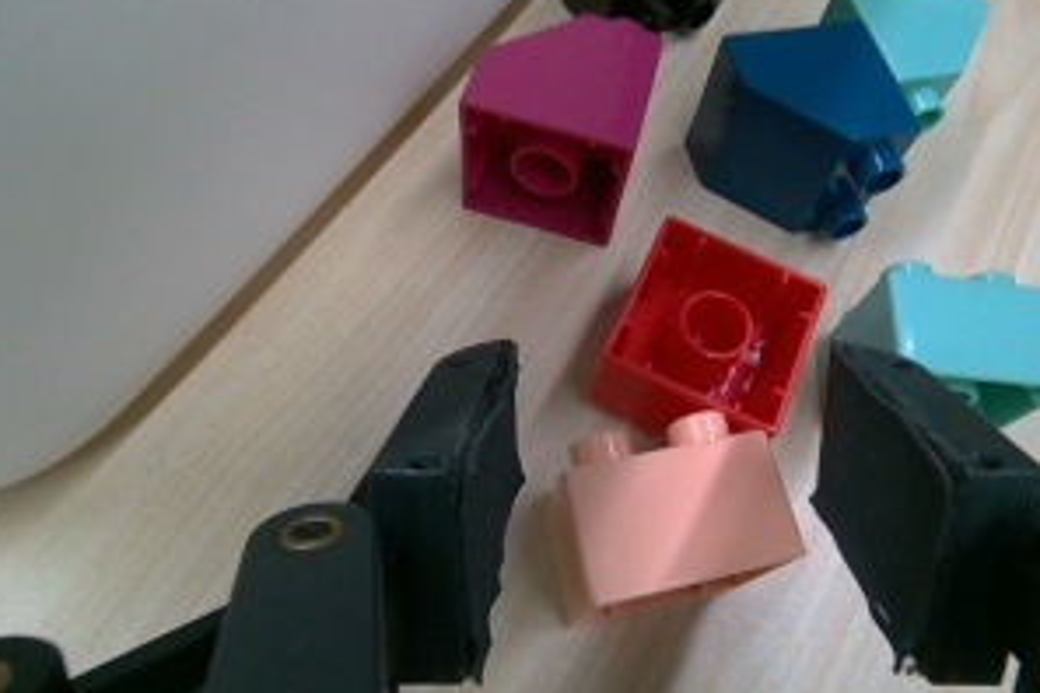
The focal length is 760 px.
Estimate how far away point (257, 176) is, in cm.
12.0
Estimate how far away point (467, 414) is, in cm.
8.5
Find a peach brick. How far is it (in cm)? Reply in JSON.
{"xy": [674, 516], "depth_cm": 10.6}
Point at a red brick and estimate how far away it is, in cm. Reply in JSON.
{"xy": [712, 327], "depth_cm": 13.7}
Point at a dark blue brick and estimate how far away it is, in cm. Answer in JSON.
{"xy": [789, 113], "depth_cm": 14.3}
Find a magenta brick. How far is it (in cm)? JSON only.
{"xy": [558, 120], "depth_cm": 13.1}
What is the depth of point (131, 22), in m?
0.084
